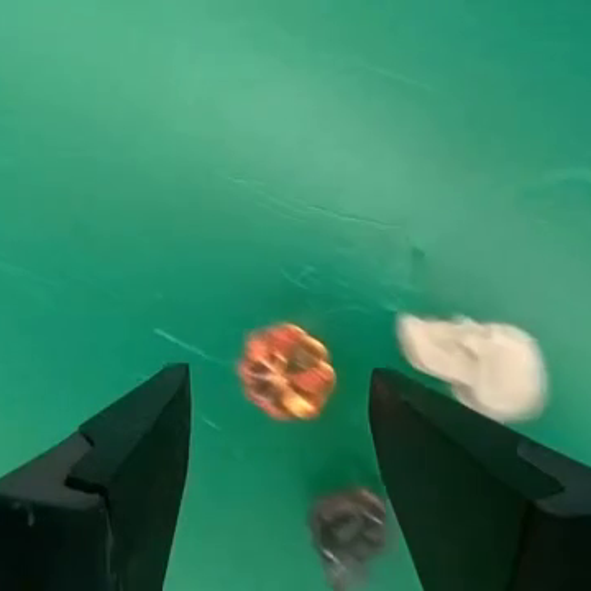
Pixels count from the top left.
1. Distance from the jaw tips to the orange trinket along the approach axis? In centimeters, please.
2.9 centimeters.
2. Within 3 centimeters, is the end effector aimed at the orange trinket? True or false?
True.
